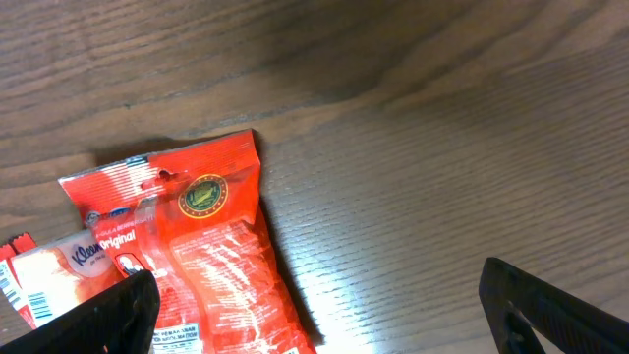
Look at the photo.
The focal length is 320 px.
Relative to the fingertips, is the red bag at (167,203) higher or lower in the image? The red bag at (167,203) is higher in the image.
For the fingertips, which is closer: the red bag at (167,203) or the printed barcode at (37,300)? Of the red bag at (167,203) and the printed barcode at (37,300), the one closer to the gripper's fingertips is the red bag.
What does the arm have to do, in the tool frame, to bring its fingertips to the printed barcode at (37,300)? The TCP reaches the printed barcode at (37,300) after a tool-frame translation of 13.9 cm left, 5.3 cm down and 4.7 cm forward.
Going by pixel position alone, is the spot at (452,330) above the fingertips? No.
